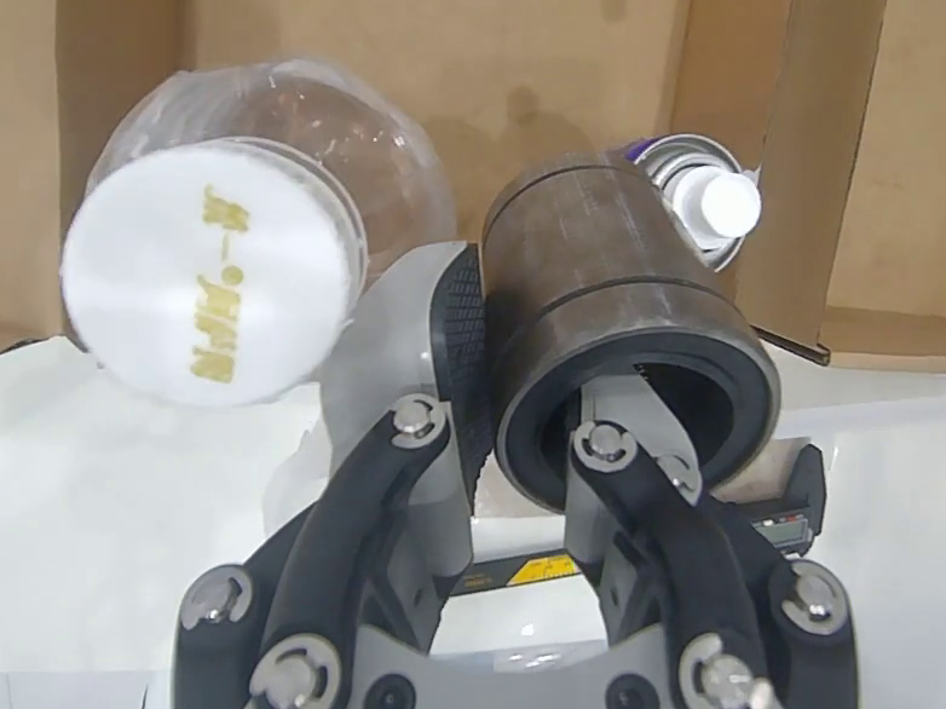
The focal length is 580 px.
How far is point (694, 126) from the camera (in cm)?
24.1
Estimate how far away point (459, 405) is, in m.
0.106
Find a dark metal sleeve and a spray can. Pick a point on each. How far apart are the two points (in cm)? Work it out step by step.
Dark metal sleeve: pixel (613, 307), depth ≈ 10.7 cm
Spray can: pixel (703, 199), depth ≈ 15.0 cm
Offset in the image plane ≈ 4.1 cm
Depth offset = 15.0 - 10.7 = 4.3 cm
Total distance = sqrt(offset in the image plane^2 + depth offset^2) = sqrt(4.1^2 + 4.3^2) = 5.9 cm
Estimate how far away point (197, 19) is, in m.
0.208
